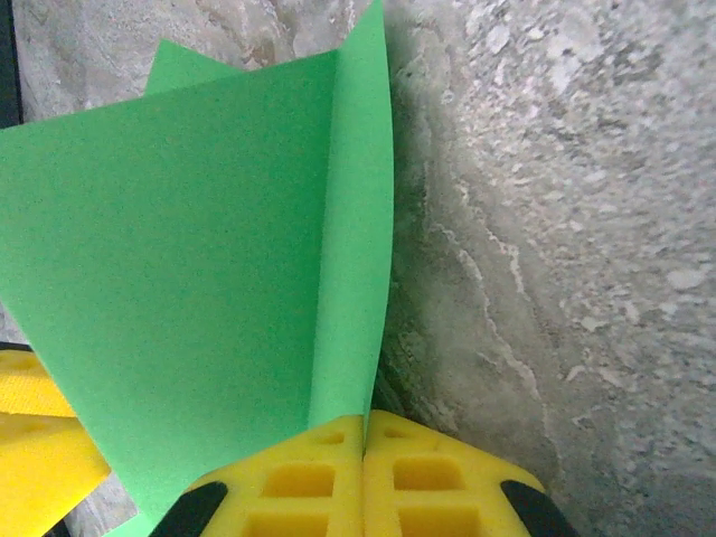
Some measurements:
### Estimate the camera's range to point (556, 57).
~6 centimetres

### Find which of point (129, 91) and point (394, 294) lies farther from the camera.
Point (129, 91)

### Please report the distance between the lens and point (389, 427).
~8 centimetres

### How far is point (575, 412) from point (394, 294)?
~4 centimetres

### Depth reading at point (586, 284)?
~7 centimetres

### How far does the camera sit from point (524, 389)?
~7 centimetres

### What's the distance to point (575, 412) from the camera position?
~7 centimetres

### Using depth, how far is point (129, 91) from point (524, 389)?
~18 centimetres

